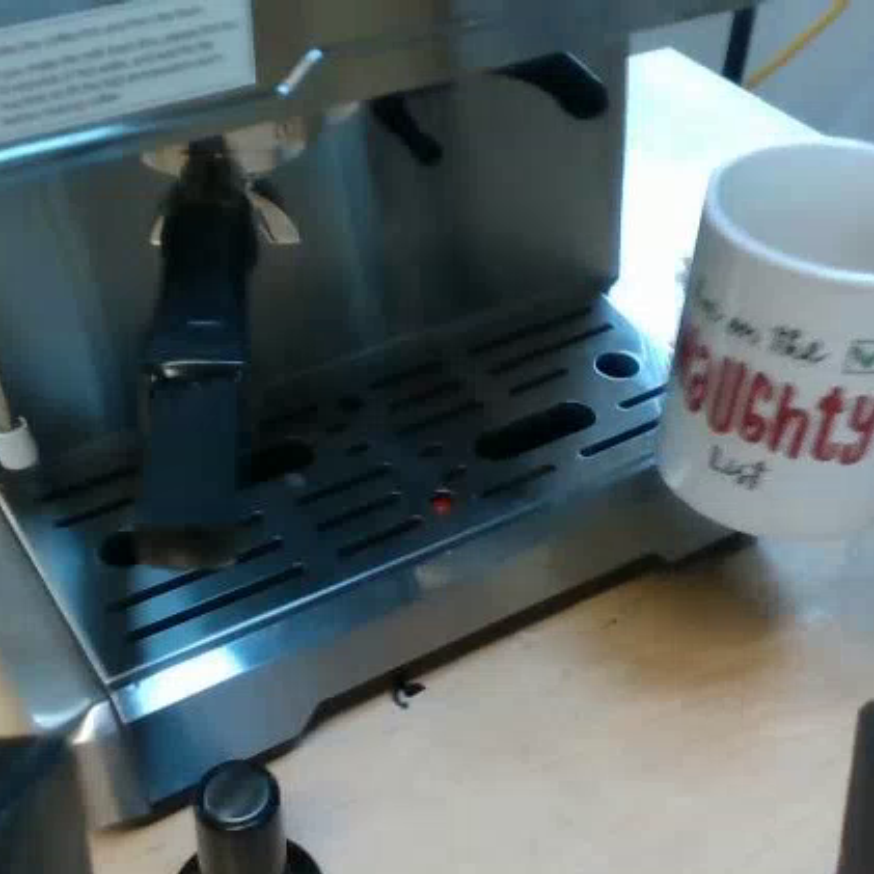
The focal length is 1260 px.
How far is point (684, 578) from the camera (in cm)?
52.1
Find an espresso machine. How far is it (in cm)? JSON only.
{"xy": [374, 468], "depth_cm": 47.7}
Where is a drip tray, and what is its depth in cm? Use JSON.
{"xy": [457, 478], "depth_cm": 47.5}
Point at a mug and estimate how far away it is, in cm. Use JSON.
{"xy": [839, 285], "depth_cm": 33.1}
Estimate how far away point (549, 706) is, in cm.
46.9
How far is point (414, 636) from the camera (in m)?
0.444
